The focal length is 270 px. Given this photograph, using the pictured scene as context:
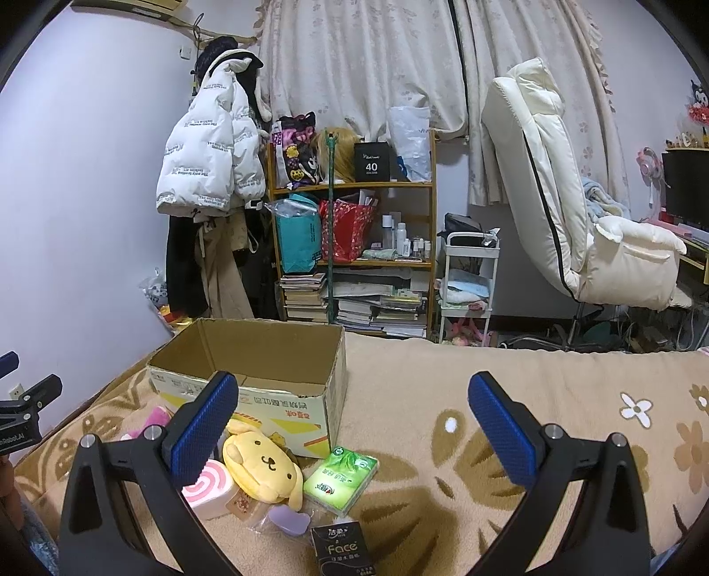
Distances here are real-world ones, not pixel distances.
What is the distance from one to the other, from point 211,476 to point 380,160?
3.603ft

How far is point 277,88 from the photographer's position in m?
1.075

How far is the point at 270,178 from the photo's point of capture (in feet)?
3.497

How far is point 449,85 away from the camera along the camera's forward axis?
91.0 centimetres

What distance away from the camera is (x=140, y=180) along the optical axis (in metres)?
0.940

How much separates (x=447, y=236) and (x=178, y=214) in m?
0.981

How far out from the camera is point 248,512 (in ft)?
0.688

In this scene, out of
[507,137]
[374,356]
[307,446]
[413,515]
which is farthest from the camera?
[507,137]

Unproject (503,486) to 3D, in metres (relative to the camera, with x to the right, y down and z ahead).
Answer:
(0.175, 0.223, 0.222)

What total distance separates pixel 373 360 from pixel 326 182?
0.857m

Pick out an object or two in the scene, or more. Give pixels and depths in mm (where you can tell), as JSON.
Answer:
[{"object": "yellow dog plush", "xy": [261, 463], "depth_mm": 223}, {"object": "green tissue pack", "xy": [341, 478], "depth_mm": 239}, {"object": "cluttered shelf", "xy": [354, 248], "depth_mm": 1133}, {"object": "white cart", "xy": [467, 283], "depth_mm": 1007}, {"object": "cream recliner", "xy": [571, 212], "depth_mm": 541}, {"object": "black Face pack", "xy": [341, 551]}]

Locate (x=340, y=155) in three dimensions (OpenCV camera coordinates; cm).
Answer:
(-5.0, -57.6, 103.4)

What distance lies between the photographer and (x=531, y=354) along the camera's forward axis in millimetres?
462

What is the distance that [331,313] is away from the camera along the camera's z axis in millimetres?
1199

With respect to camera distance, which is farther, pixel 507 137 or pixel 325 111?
pixel 325 111

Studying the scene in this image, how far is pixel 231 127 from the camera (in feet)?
2.791

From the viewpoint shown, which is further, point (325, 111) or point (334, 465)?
point (325, 111)

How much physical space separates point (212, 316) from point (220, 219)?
45.9cm
